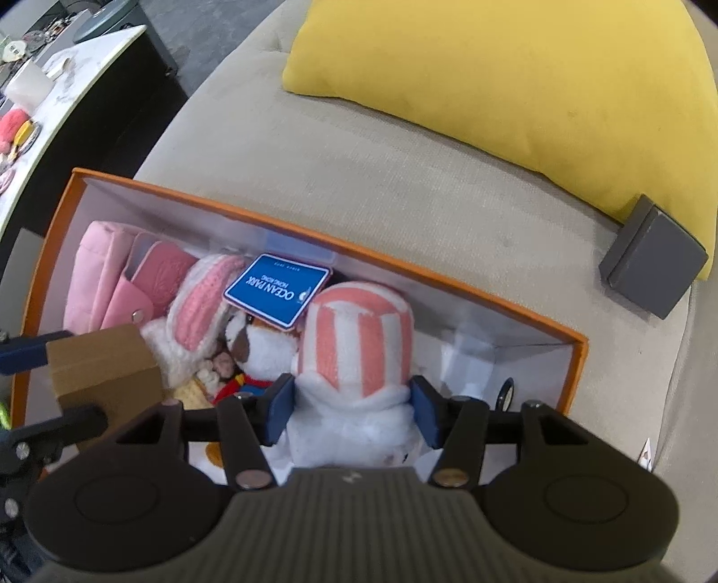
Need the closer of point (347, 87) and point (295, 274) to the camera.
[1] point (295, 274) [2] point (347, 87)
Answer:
1
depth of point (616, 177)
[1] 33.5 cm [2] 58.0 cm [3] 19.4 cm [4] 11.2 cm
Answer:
3
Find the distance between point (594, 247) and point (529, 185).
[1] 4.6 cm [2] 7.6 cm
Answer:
2
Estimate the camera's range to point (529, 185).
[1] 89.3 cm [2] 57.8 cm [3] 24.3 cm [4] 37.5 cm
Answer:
3
